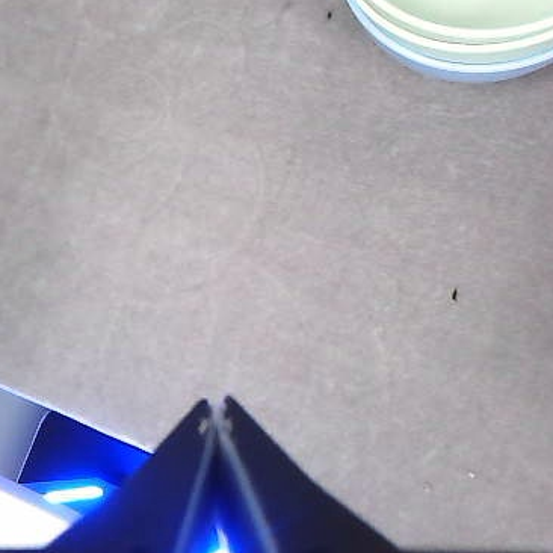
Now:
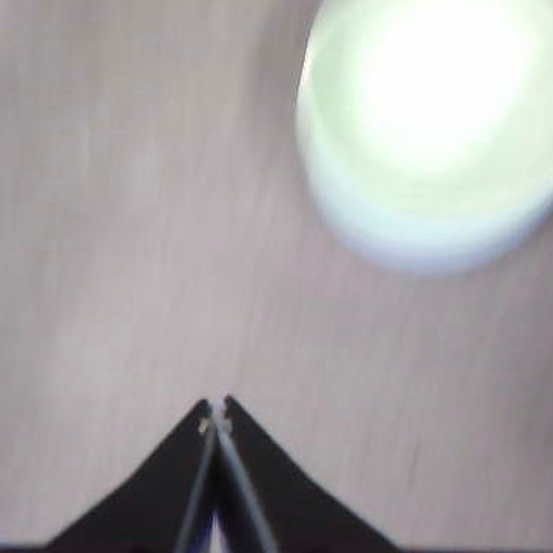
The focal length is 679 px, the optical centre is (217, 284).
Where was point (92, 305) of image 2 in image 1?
[100, 158]
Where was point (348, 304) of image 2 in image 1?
[384, 137]
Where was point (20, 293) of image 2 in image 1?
[20, 149]
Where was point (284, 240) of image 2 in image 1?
[310, 68]
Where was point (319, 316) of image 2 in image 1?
[352, 153]
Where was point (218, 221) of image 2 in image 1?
[233, 50]
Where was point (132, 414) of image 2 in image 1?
[152, 272]
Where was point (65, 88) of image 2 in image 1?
out of view
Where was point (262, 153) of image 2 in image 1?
out of view
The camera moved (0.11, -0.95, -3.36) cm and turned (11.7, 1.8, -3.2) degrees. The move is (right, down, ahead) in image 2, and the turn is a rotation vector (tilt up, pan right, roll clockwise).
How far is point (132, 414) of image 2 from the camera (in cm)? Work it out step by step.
In image 1: (152, 272)
Lens distortion: small
Without the rotation = (152, 272) rotated by (-11.7, -1.8, 3.2) degrees = (126, 408)
Parallax in x = 126 − 132 = -6 px, too small to triangulate
Depth ≈ 39.6 cm
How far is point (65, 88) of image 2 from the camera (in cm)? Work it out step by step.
In image 1: out of view, so can't triangulate
Depth ≈ 48.0 cm
